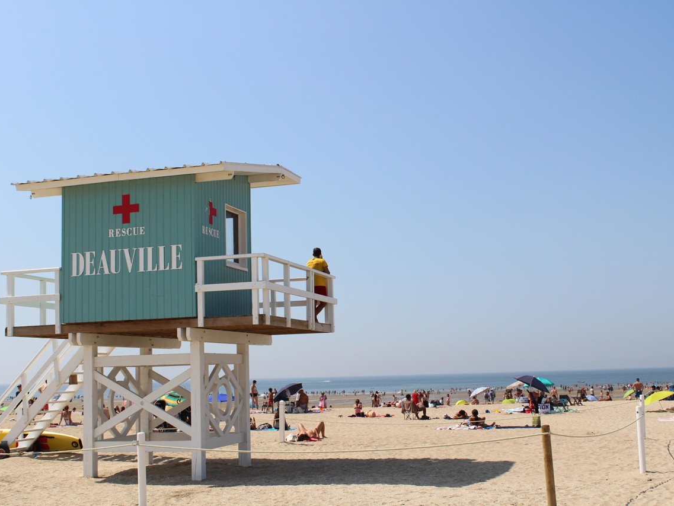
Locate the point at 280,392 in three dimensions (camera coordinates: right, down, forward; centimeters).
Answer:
(-218, 540, 2921)

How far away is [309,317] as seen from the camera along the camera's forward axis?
1460 cm

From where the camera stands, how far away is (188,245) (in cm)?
1370

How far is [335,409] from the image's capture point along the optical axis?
44.0 meters

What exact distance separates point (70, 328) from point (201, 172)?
394cm

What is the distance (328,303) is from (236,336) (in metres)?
1.99

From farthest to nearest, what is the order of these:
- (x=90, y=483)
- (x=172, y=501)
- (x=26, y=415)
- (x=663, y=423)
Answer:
(x=663, y=423)
(x=26, y=415)
(x=90, y=483)
(x=172, y=501)

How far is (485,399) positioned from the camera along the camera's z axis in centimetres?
5530

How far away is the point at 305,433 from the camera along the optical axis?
20180 millimetres

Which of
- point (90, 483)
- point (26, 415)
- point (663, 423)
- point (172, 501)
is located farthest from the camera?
point (663, 423)

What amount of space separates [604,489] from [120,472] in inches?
374

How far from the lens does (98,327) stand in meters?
14.2

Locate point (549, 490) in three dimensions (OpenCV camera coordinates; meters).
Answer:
(2.57, 2.87, 9.04)

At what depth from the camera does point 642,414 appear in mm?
13132

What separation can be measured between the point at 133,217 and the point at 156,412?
12.0 ft

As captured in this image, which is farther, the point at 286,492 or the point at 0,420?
the point at 0,420

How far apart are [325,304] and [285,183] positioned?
282cm

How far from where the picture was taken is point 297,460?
16.6 m

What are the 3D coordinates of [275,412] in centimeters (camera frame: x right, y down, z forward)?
(-233, 609, 2876)

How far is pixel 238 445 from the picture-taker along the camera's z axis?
17556mm

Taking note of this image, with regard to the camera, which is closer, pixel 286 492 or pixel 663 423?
pixel 286 492

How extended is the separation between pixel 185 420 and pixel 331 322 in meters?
7.25

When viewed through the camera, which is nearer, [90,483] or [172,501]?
[172,501]
